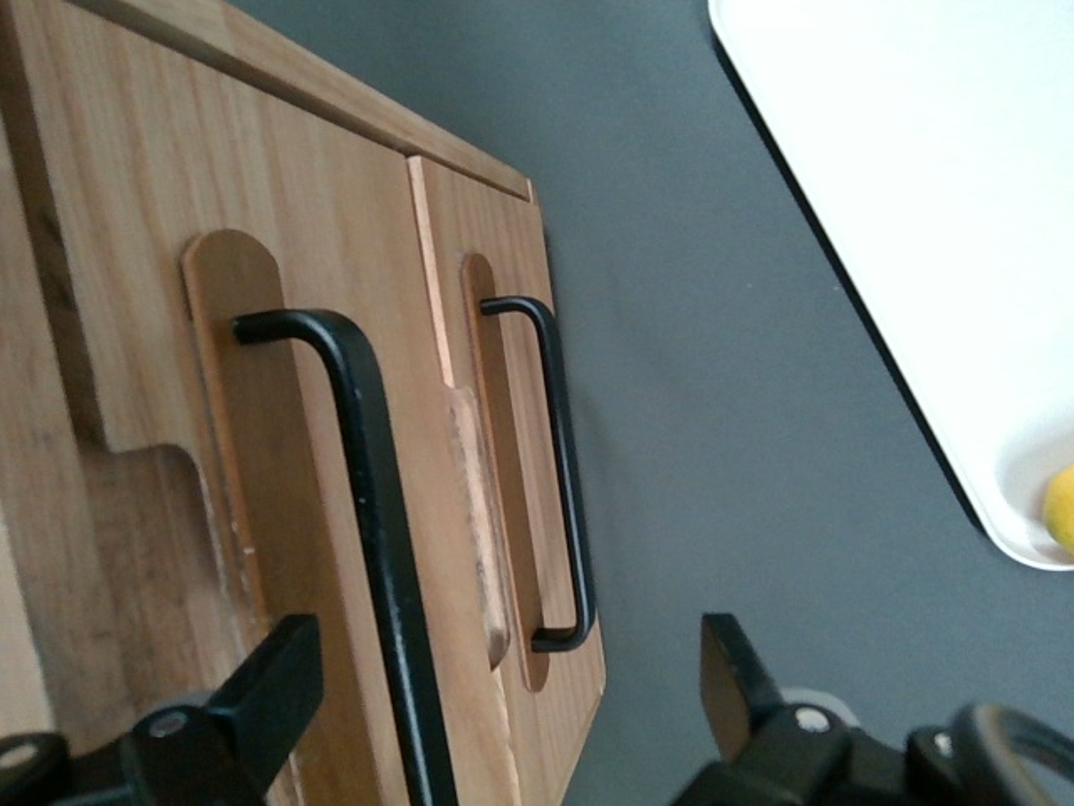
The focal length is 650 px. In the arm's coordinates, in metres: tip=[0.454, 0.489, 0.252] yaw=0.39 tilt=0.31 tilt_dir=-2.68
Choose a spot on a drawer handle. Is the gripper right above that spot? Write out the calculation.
Drawer handle: pixel (338, 340)
Going straight down, the gripper lands at: (662, 423)
Gap right in the image ≈ -0.038 m
Gap up in the image ≈ 0.069 m
Image right, in the arm's axes = (cos(yaw), sin(yaw)) = (cos(0.39), sin(0.39)) = (0.925, 0.380)
Image up, in the arm's axes = (-sin(yaw), cos(yaw)) = (-0.380, 0.925)
Move = gap right × image right + gap up × image up = -0.038 × (0.925, 0.380) + 0.069 × (-0.380, 0.925) = (-0.061, 0.049) m
New position = tip + move = (0.454, 0.489) + (-0.061, 0.049) = (0.393, 0.538) m
Length of the move = √((-0.061)² + 0.049²) = 0.078 m
Lined up (within 0.02 m)? 0.078 ≥ 0.02, so no
